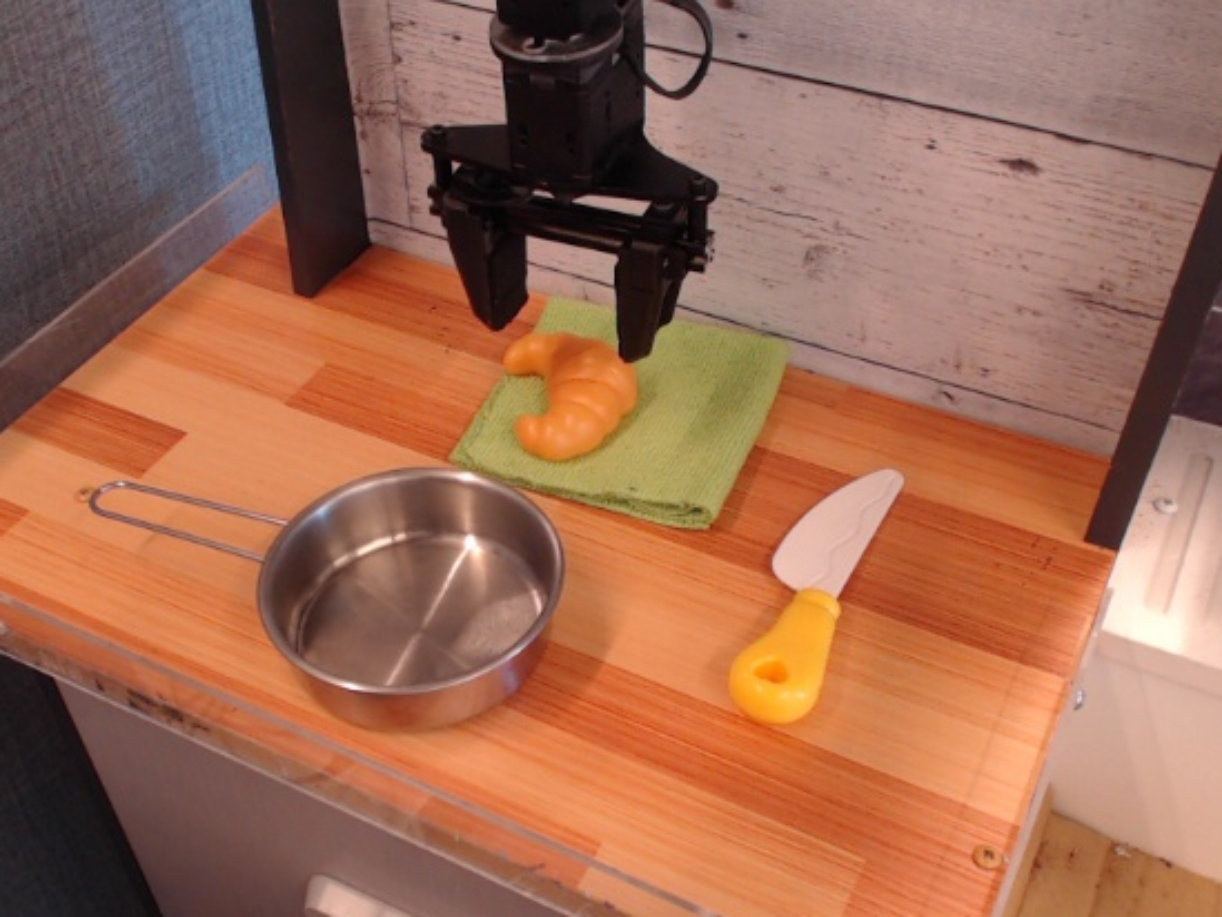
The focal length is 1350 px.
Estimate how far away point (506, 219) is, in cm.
46.3
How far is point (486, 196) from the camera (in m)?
0.462
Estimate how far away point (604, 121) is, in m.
0.427
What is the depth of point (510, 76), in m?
0.416
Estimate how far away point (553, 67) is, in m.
0.398
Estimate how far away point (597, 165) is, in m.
0.432
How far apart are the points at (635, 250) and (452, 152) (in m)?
0.073
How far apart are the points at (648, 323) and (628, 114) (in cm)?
6.8
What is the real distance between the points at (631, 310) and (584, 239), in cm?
2.9
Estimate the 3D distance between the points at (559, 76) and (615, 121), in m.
0.033
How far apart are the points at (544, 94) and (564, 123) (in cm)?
1.0
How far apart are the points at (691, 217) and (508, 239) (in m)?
0.080
